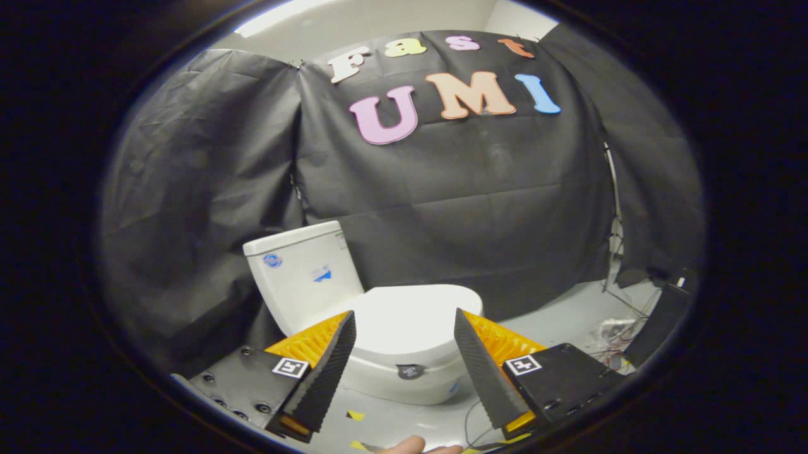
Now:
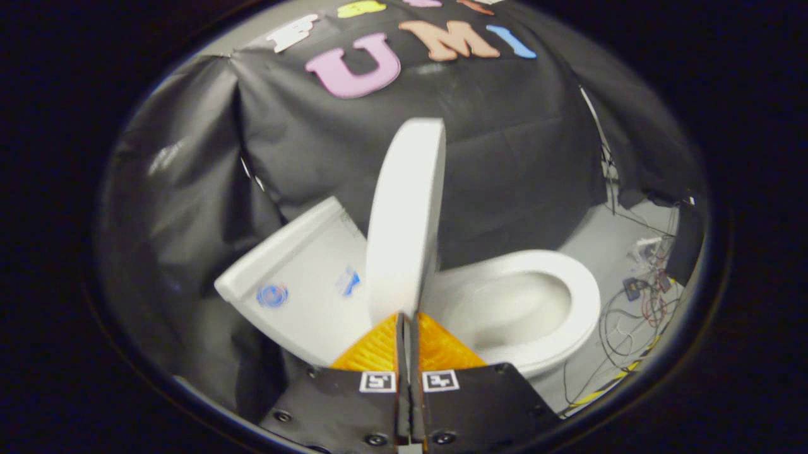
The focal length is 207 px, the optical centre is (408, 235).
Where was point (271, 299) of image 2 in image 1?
[271, 262]
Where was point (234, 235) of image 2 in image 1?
[268, 222]
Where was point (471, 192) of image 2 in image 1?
[447, 239]
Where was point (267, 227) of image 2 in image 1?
[292, 224]
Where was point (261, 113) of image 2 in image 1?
[313, 139]
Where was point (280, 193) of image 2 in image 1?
[309, 204]
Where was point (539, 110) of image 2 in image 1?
[537, 174]
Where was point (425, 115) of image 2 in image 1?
[426, 170]
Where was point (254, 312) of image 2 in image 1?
[258, 264]
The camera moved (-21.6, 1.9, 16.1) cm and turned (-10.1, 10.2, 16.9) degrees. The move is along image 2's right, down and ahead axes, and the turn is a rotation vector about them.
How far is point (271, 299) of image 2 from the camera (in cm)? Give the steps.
Same point in image 1: (271, 262)
Lens distortion: too large to triangulate
Depth: about 21.4 cm
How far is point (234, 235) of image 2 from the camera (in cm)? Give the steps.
Same point in image 1: (268, 222)
Lens distortion: too large to triangulate
Depth: about 39.1 cm
